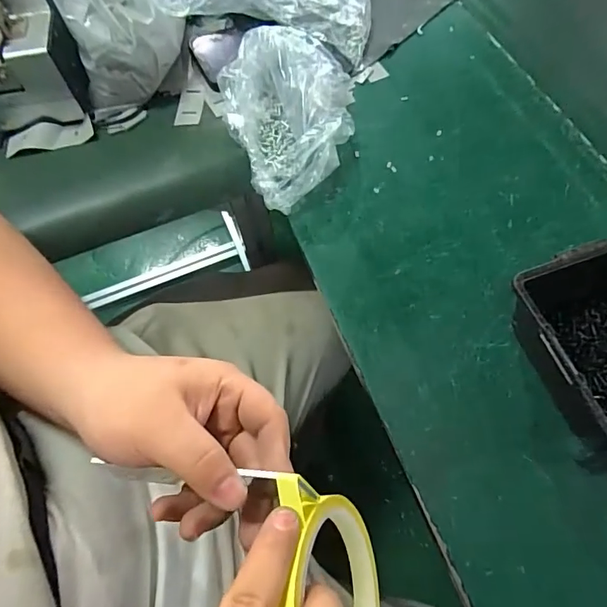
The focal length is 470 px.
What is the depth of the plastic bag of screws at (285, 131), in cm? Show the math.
Edges: (285, 26), (285, 214)
Physical span ≈ 16.9 cm
Span in pixels = 214 - 26 = 188 px
Distance from the camera = focal length × physical span / span in pixels = 470 × 16.9 / 188 = 42.2 cm
